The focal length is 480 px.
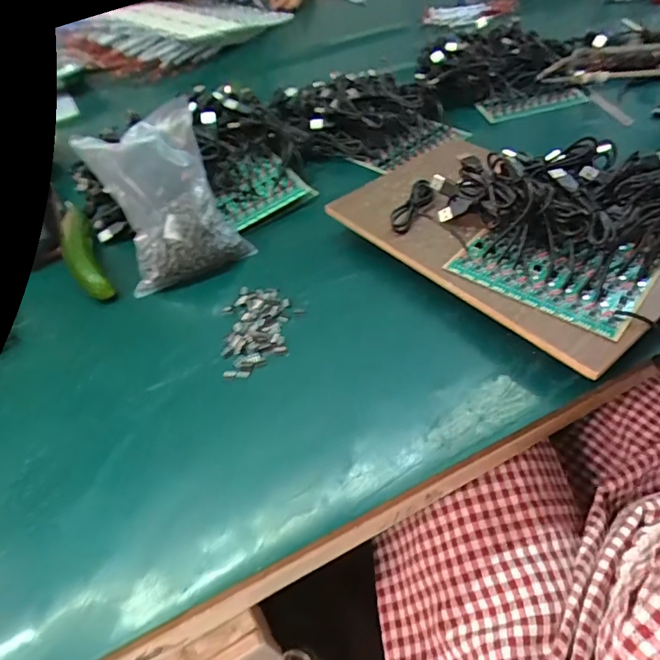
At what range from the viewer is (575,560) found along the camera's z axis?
1.161 ft

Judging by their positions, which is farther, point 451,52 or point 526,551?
point 451,52

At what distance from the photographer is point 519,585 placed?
0.339m

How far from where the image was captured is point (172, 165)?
0.466 metres

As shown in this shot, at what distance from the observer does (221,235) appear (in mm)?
492

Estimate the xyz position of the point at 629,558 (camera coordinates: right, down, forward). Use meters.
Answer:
(0.214, 0.163, 0.342)

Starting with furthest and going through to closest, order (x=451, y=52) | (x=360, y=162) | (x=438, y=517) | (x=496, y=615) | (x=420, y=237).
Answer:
(x=451, y=52) > (x=360, y=162) > (x=420, y=237) > (x=438, y=517) > (x=496, y=615)

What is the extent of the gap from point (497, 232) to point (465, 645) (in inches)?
12.80

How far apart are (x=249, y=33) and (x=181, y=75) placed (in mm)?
142

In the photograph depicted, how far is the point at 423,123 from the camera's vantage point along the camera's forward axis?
636mm

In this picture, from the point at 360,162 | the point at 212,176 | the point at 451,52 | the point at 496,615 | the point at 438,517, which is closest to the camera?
the point at 496,615

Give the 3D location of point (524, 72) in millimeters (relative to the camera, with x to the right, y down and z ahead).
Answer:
(273, -361, 673)

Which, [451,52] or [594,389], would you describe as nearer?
[594,389]

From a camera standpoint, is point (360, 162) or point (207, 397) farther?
point (360, 162)

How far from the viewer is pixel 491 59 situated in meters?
0.689

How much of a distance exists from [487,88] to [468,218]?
338mm

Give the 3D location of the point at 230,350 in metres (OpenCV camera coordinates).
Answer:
(-0.086, 0.018, 0.414)

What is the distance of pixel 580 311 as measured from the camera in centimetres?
36.2

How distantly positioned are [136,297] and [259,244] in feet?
0.455

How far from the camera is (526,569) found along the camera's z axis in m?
0.344

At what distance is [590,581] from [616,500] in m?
0.099

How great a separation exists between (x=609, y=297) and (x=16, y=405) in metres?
0.482

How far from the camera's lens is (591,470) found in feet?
1.521
